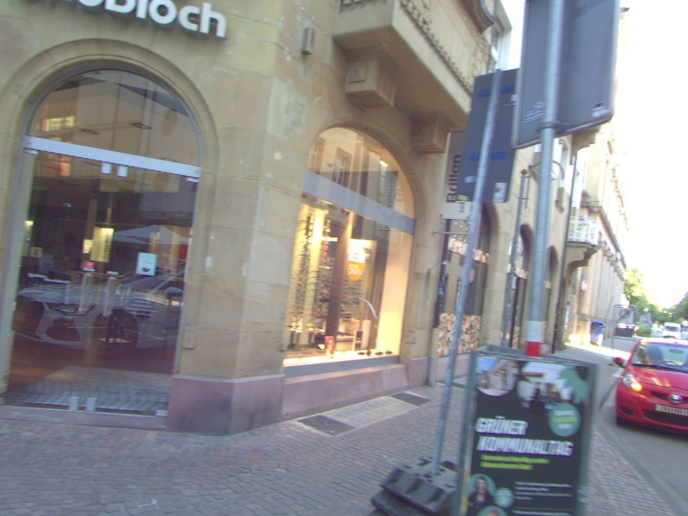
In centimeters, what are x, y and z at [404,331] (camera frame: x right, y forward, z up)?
(97, 763, -112)

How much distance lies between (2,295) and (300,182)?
9.18 ft

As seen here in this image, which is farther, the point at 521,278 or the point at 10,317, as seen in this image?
the point at 521,278

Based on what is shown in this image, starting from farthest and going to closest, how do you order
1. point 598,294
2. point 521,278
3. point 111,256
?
1. point 598,294
2. point 111,256
3. point 521,278

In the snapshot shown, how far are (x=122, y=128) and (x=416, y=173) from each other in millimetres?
4126

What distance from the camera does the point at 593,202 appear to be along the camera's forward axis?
2607 centimetres

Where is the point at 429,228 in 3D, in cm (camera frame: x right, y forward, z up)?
(136, 765, 45)

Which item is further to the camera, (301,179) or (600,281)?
(600,281)

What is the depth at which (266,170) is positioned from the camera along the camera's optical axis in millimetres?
4482

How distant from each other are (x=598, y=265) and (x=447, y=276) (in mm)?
24882

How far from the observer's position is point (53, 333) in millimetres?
8013

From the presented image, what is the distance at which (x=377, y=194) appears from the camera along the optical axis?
8419mm

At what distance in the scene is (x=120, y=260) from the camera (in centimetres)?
1993

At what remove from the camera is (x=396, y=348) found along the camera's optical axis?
773 cm

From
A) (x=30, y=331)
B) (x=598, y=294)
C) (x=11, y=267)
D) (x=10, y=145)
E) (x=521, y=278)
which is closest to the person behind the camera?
(x=10, y=145)

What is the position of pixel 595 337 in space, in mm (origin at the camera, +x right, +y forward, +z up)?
(14351, 27062, -4364)

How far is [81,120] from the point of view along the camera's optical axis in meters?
6.57

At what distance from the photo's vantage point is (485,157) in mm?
3254

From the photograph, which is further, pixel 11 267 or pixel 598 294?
pixel 598 294

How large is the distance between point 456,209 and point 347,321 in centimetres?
245

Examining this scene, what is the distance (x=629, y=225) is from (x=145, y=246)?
47684mm

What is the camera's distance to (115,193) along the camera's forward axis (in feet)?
53.2

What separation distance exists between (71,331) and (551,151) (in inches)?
349
